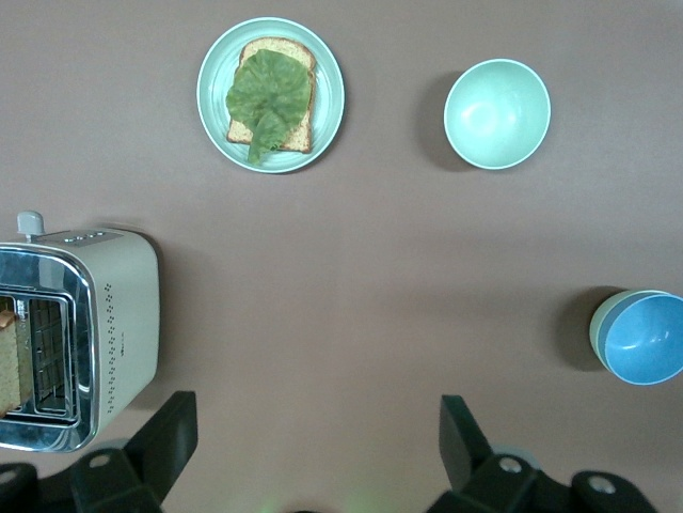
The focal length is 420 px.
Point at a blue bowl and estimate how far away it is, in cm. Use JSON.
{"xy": [647, 340], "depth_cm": 60.6}
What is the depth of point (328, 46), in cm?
56.3
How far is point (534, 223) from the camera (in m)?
0.602
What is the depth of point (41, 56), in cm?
57.3
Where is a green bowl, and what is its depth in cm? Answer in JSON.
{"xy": [597, 326], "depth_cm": 58.6}
